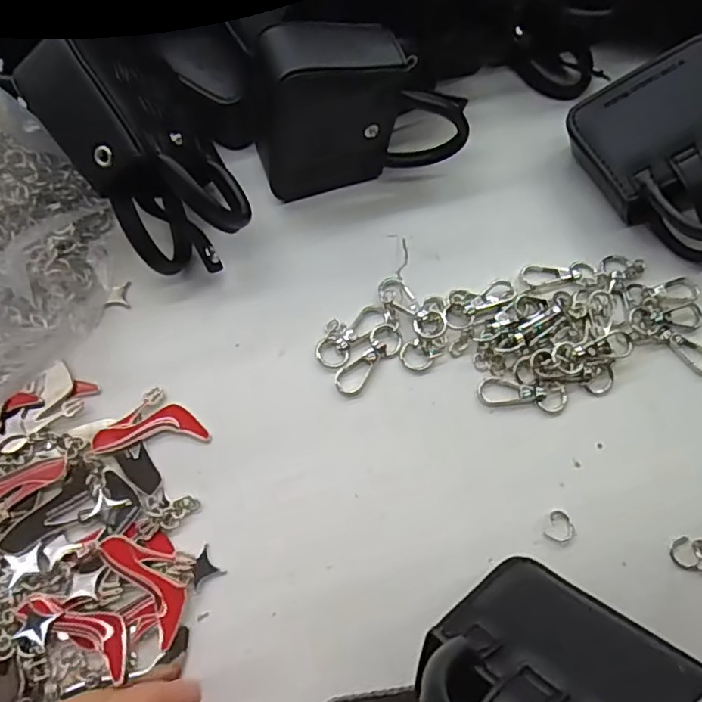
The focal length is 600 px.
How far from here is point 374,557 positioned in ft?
0.80

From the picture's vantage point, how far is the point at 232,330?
0.28m

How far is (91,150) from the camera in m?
0.24

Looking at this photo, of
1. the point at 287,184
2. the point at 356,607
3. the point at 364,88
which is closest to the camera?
the point at 356,607

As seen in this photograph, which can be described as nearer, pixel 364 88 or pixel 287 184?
pixel 364 88

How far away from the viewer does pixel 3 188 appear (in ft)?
0.91

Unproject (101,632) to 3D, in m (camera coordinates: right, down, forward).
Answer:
(-0.092, 0.104, 0.220)

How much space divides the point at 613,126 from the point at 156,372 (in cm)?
25.0

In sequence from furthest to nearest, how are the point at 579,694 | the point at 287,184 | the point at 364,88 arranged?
the point at 287,184, the point at 364,88, the point at 579,694

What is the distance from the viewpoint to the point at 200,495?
0.814ft

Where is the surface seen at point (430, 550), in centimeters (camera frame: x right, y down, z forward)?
(3.3, 8.2, 24.4)

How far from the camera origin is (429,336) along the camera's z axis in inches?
10.97

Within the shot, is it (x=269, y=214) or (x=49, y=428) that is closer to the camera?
(x=49, y=428)

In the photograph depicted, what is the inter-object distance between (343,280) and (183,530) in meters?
0.14

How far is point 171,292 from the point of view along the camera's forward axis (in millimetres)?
287

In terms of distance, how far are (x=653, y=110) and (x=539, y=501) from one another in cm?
19.5

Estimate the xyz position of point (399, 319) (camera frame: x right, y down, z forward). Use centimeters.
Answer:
(2.3, -1.5, 28.4)

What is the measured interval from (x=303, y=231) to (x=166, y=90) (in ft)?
0.30

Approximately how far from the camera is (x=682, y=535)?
25.1 cm

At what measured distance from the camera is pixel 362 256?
0.30 m

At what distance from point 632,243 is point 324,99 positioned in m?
0.17

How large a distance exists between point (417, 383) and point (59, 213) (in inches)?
7.39

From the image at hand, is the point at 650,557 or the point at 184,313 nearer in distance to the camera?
the point at 650,557
